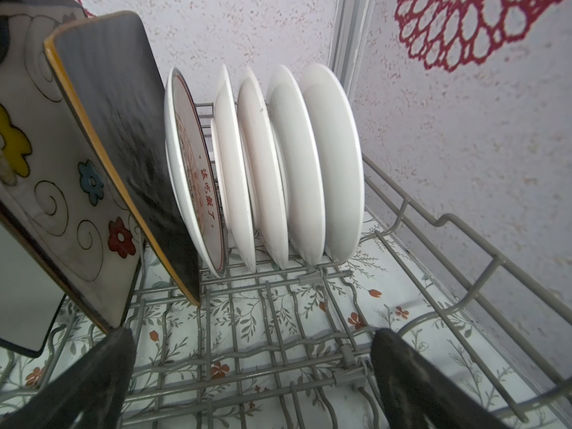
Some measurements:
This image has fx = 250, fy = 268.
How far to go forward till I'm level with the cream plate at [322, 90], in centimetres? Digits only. 13.7
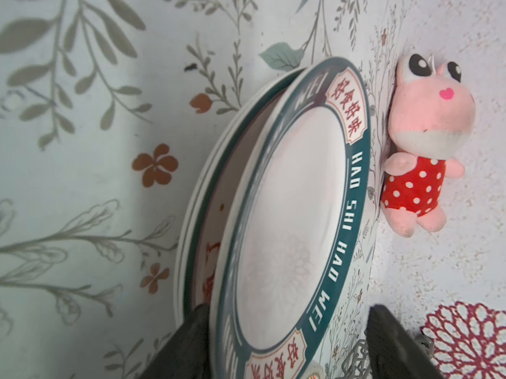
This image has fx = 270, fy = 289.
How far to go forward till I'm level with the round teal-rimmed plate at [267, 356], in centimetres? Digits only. 1.9
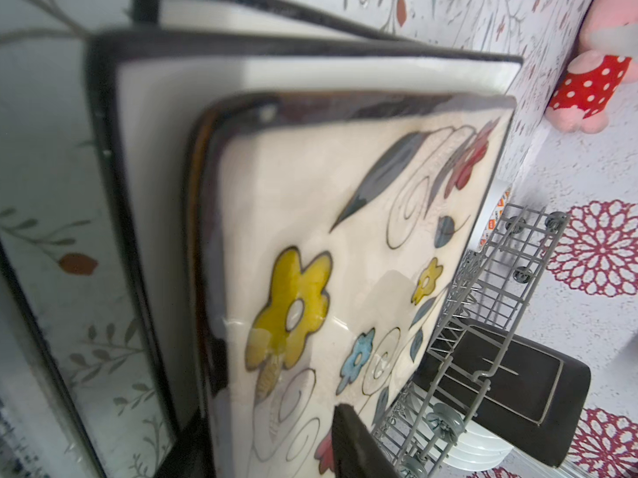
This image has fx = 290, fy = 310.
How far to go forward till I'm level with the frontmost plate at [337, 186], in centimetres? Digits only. 1.3
